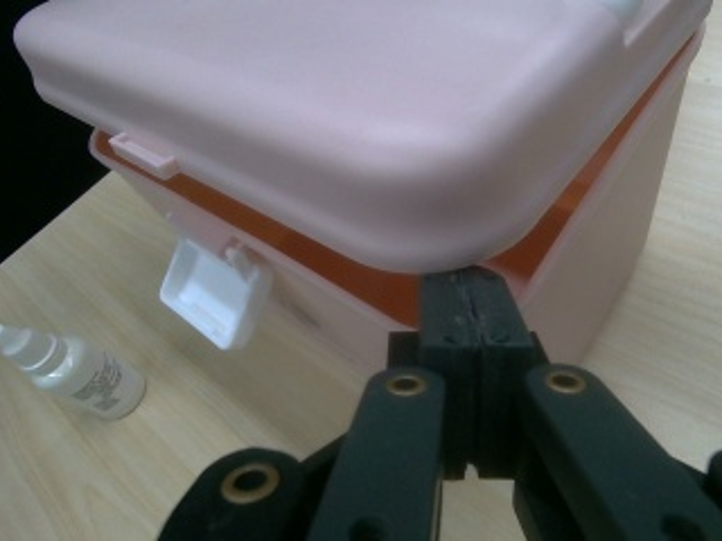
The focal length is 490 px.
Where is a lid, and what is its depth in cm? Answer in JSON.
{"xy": [398, 122], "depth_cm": 8.5}
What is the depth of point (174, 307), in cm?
18.3
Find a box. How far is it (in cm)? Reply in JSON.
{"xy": [364, 143], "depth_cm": 8.4}
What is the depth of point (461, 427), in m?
0.08
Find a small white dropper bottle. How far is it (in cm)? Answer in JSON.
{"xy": [68, 366], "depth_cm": 24.9}
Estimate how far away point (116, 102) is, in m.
0.14
